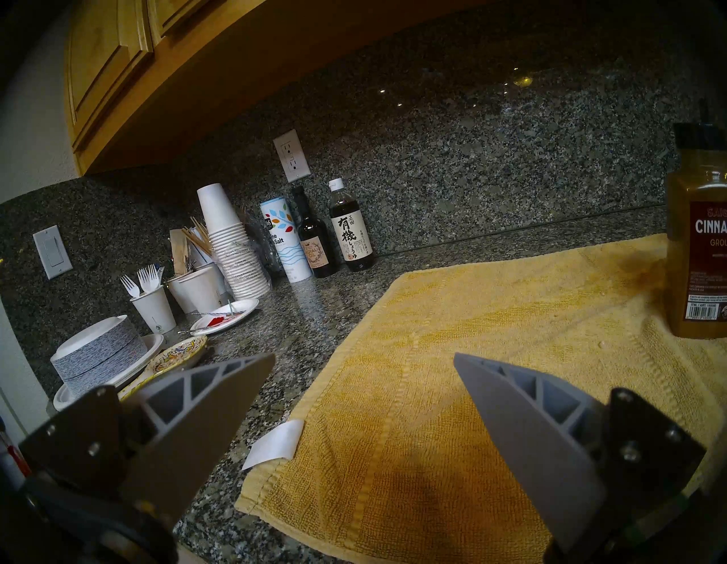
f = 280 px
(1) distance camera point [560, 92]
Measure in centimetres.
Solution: around 43.4 centimetres
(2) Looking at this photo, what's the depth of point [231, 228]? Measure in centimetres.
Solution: around 63.3 centimetres
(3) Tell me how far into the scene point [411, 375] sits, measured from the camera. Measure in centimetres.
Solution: around 25.0 centimetres
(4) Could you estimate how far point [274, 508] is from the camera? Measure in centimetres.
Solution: around 16.0 centimetres
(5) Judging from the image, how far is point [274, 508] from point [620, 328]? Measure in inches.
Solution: around 12.1 inches
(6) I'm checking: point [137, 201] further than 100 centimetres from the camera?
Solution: nope
